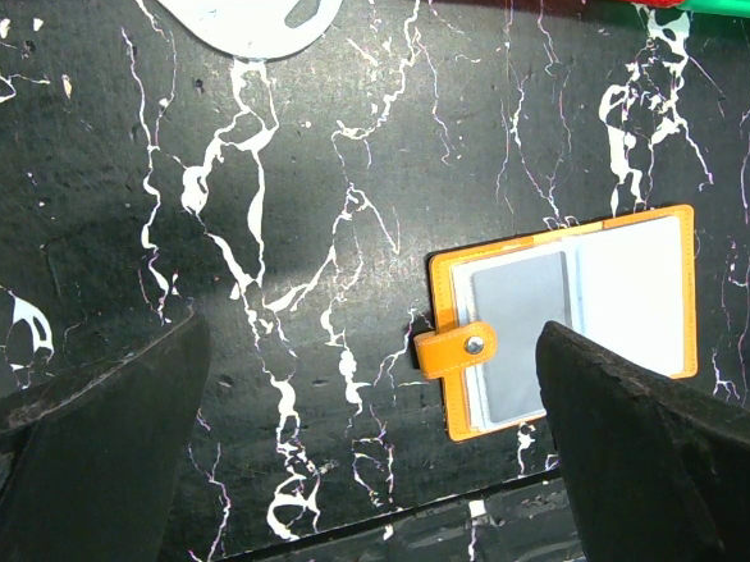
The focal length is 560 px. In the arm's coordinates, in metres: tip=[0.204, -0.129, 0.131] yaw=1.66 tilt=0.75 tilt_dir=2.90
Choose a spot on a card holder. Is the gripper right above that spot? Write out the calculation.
Card holder: at (597, 277)
Where the gripper would land: (300, 256)
Gap right in the image ≈ 0.159 m
Gap up in the image ≈ -0.017 m
Image right, in the arm's axes = (cos(yaw), sin(yaw)) = (cos(1.66), sin(1.66)) = (-0.089, 0.996)
Image up, in the arm's axes = (-sin(yaw), cos(yaw)) = (-0.996, -0.089)
Move = gap right × image right + gap up × image up = 0.159 × (-0.089, 0.996) + (-0.017) × (-0.996, -0.089) = (0.003, 0.160) m
Target = tip + move = (0.204, -0.129) + (0.003, 0.160) = (0.207, 0.031) m
Length of the move = √(0.003² + 0.160²) = 0.160 m
Lined up (within 0.02 m)? 0.160 ≥ 0.02, so no
